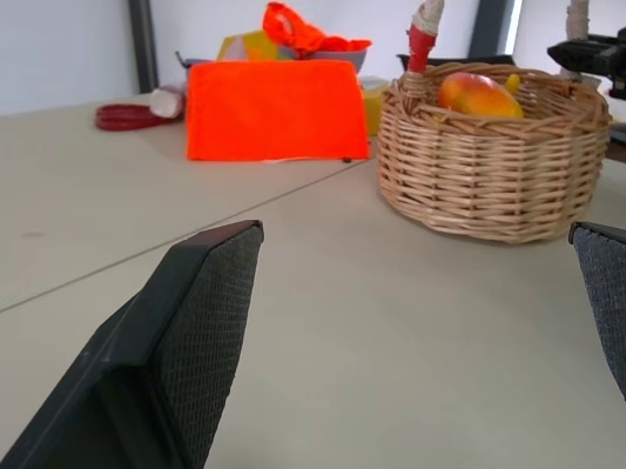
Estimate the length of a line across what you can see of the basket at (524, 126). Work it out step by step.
Actual size ≈ 18.4 cm
Edges: (399, 79), (603, 157)
Size in pixels = sqrt((603 - 399)^2 + (157 - 79)^2) = 218 px
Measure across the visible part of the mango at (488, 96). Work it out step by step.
Actual size ≈ 7.1 cm
Edges: (439, 88), (517, 101)
Size in pixels = sqrt((517 - 439)^2 + (101 - 88)^2) = 79 px
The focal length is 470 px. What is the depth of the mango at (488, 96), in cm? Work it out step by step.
Distance from the camera = focal length * actual size / size in pixels = 470 * 7.1 / 79 = 42.2 cm
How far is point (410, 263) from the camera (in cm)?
32.7
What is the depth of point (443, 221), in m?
0.373
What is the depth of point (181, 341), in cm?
6.4
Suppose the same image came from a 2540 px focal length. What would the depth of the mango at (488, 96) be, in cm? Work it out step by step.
Distance from the camera = focal length * actual size / size in pixels = 2540 * 7.1 / 79 = 228.3 cm
